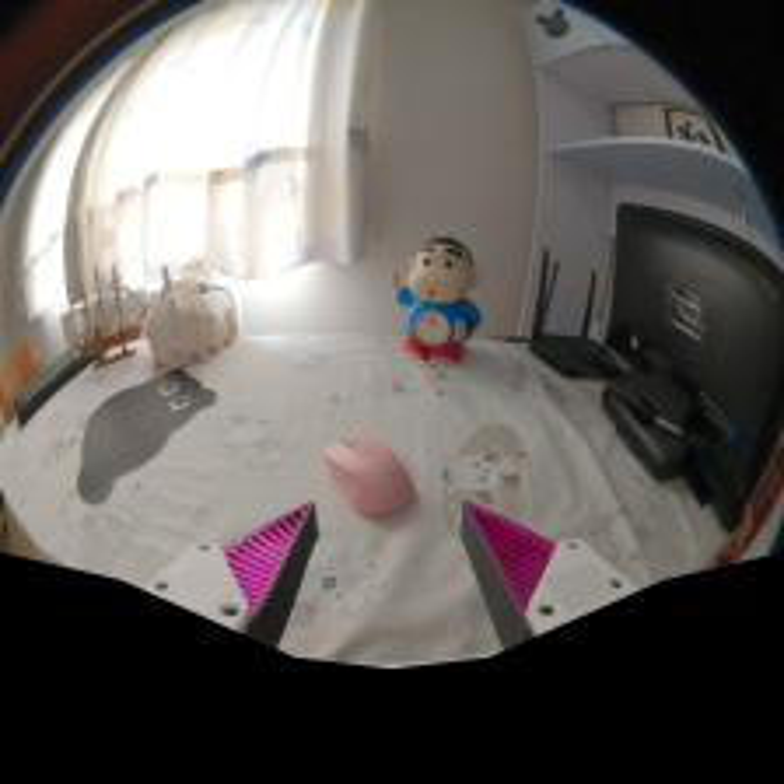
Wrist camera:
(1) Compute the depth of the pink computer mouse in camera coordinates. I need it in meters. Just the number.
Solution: 0.279
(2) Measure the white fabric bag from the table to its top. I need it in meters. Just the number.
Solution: 0.142
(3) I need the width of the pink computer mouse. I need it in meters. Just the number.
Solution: 0.058
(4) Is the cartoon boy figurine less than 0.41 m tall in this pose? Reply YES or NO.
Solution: YES
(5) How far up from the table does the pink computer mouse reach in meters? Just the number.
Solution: 0.038
